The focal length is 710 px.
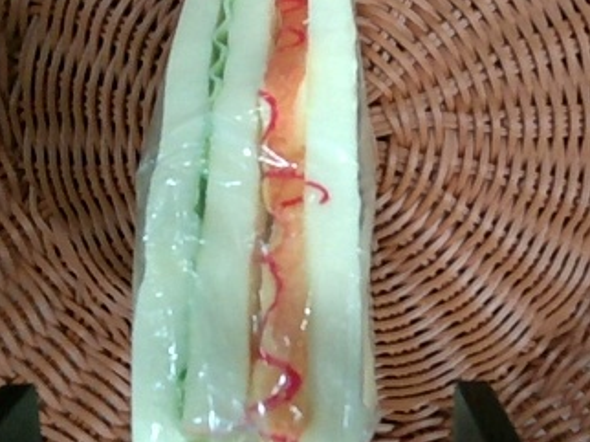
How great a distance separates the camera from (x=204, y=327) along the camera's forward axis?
15.2cm

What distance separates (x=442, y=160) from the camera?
230 millimetres

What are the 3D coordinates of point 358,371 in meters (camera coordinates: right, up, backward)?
(0.013, -0.030, -0.148)

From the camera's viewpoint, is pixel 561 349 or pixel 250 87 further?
pixel 561 349

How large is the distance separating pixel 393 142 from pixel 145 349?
0.113 metres

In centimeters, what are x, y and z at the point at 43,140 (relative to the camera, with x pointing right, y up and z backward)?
(-8.7, 2.8, -25.0)

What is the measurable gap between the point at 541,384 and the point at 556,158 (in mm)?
79

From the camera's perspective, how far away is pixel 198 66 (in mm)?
187

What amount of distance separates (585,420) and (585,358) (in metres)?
0.021

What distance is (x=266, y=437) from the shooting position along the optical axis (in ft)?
0.471

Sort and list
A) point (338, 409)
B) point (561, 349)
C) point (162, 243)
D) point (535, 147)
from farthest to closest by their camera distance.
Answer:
point (561, 349) > point (535, 147) > point (162, 243) > point (338, 409)

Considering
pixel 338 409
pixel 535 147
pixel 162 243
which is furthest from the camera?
pixel 535 147

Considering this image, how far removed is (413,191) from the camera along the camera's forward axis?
234 millimetres

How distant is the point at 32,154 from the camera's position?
0.832ft

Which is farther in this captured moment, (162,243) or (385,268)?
(385,268)

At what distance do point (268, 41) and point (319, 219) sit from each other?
55mm

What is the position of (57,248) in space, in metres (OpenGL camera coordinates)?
(-0.086, -0.009, -0.264)

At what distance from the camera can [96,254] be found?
26.0cm

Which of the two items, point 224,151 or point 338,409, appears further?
point 224,151

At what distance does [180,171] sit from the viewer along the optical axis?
0.171m

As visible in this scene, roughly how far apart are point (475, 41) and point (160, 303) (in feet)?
0.424

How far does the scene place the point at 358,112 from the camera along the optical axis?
0.176 metres

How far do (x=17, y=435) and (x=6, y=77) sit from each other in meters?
0.142
